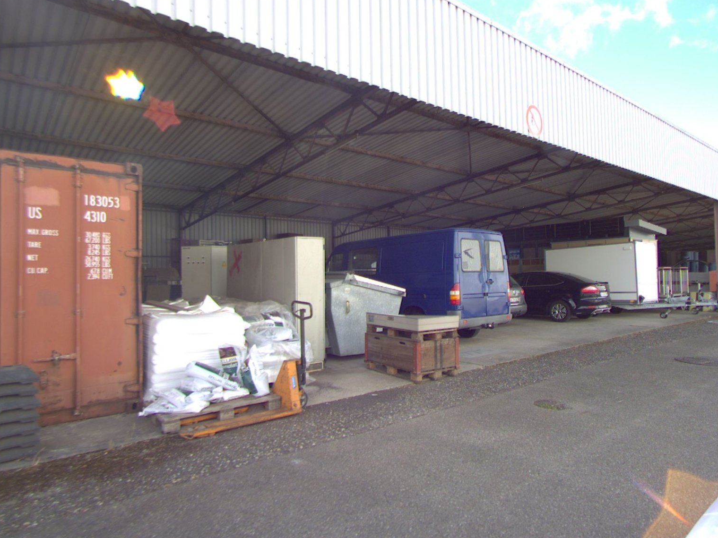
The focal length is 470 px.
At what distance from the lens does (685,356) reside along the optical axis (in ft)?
26.2

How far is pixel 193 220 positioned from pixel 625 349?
14.4 meters

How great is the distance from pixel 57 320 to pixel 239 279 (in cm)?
407

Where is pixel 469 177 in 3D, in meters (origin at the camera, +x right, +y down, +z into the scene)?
(4.01, -3.18, 16.94)

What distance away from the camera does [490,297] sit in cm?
944

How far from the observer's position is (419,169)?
643 inches

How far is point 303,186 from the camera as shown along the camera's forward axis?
1726cm

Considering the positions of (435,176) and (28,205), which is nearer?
(28,205)

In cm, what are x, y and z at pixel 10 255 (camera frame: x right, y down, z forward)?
(-326, -13, 439)

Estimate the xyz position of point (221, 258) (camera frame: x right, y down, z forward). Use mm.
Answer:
(-2831, -208, 9662)

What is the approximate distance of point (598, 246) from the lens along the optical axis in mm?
15569

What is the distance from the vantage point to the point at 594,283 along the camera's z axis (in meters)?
13.4

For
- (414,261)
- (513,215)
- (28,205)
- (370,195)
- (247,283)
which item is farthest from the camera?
(513,215)

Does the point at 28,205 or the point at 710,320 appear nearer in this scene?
the point at 28,205

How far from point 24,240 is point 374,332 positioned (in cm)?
448

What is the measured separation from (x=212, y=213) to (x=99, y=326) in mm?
15229

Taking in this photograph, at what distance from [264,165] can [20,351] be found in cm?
1086

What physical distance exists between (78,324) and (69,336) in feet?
0.42

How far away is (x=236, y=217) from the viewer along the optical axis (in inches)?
797

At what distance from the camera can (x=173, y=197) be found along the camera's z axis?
17.5 metres

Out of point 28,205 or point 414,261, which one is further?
point 414,261

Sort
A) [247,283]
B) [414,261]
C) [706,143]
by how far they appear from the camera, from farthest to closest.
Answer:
[706,143], [414,261], [247,283]

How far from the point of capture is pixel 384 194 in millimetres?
19497
